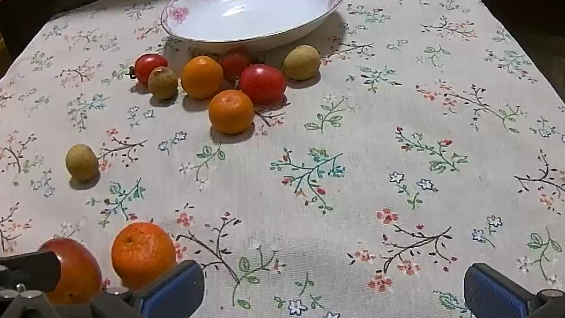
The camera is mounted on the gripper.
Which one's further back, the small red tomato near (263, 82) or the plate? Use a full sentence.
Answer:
Of the small red tomato near (263, 82) and the plate, the one with the larger depth is the plate.
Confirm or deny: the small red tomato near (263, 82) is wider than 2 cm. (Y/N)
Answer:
Y
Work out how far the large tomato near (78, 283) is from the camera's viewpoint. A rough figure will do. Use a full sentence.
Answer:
Seen from the camera, the large tomato near (78, 283) lies at a depth of 16 cm.
